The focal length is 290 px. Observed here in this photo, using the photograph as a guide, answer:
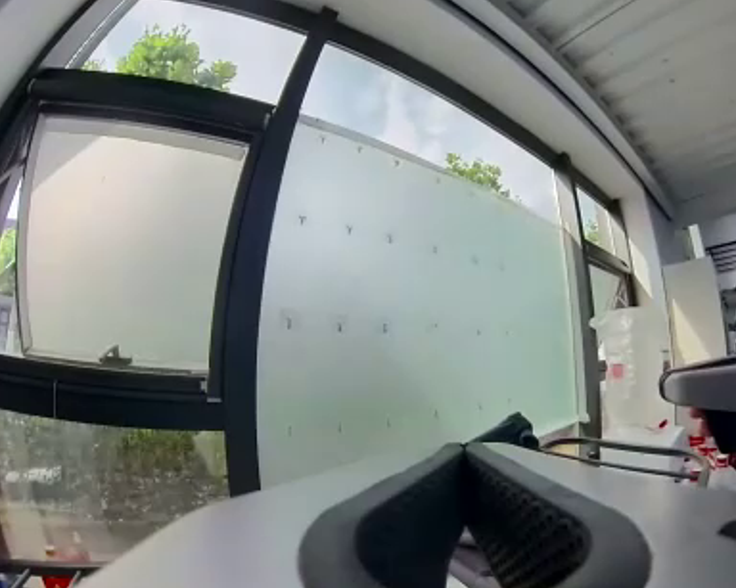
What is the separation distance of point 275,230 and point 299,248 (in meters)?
0.09

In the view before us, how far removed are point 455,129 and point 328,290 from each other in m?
1.03

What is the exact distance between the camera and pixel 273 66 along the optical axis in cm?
93.3

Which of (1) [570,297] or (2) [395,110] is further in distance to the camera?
(1) [570,297]

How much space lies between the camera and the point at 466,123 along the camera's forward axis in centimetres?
132.1

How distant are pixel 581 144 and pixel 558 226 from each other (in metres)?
0.62

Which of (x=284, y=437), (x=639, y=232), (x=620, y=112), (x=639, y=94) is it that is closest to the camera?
(x=284, y=437)

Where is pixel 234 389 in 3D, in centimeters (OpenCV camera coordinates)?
(-32.1, 21.8, 67.2)

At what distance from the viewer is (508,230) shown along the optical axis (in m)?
1.28

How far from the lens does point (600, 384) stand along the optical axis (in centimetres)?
127.3

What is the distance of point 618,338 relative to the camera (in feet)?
2.57

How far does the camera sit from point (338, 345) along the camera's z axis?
886 millimetres

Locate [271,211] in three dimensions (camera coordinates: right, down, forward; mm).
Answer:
(-262, -217, 781)

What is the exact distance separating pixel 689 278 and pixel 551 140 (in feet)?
4.84

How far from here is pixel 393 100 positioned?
1.15 metres

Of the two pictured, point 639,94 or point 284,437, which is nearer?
point 284,437

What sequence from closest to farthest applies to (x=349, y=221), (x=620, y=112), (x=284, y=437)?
(x=284, y=437) → (x=349, y=221) → (x=620, y=112)

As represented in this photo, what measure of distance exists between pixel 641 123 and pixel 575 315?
5.280 ft

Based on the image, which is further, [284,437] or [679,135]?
[679,135]

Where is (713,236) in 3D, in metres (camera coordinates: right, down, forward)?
(7.600, -1.496, 3.473)

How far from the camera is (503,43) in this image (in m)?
1.02

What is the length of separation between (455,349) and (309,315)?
1.774ft

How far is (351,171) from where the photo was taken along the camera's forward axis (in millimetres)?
1008
